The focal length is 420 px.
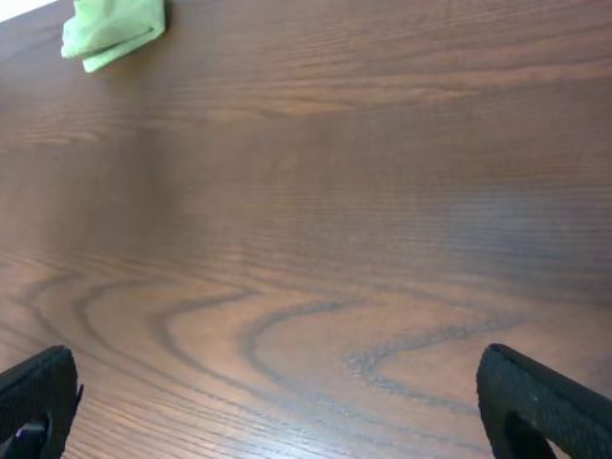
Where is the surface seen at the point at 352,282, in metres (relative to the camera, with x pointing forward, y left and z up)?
(0.323, -0.035, -0.041)

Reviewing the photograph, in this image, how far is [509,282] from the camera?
28.4 centimetres

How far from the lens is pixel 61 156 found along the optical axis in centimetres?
54.1

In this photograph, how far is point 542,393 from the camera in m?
0.077

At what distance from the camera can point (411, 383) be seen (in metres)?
0.282

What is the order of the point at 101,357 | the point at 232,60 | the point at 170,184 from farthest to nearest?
the point at 232,60 → the point at 170,184 → the point at 101,357

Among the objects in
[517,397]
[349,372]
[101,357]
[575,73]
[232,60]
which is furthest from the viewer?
[232,60]

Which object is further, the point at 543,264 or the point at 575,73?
the point at 575,73

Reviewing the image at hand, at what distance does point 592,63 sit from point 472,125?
92 mm

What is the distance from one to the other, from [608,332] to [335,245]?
0.180 metres

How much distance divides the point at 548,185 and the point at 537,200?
0.013m

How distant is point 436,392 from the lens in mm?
275

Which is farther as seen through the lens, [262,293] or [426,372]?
[262,293]

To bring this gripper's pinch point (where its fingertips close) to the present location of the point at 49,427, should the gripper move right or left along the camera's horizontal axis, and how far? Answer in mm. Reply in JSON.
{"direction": "left", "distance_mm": 48}

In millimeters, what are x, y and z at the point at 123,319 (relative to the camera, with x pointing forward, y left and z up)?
(391, 180, -88)

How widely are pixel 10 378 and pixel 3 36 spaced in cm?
101.5

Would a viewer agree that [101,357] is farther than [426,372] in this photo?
Yes

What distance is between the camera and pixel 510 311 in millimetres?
277

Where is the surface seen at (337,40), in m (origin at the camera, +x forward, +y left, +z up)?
(0.430, -0.031, 0.196)

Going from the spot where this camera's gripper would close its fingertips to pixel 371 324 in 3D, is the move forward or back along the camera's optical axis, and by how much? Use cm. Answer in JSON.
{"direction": "forward", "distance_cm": 21.1}

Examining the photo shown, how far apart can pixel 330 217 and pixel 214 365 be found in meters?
0.156

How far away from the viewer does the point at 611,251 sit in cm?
27.1

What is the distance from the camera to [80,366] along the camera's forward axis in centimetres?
38.8

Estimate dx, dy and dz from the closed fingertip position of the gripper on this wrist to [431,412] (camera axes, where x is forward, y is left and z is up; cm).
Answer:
(17.6, -8.8, -8.2)

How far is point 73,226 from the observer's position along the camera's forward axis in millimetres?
473

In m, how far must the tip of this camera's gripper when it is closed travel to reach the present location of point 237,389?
0.250

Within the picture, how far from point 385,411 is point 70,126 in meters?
0.549
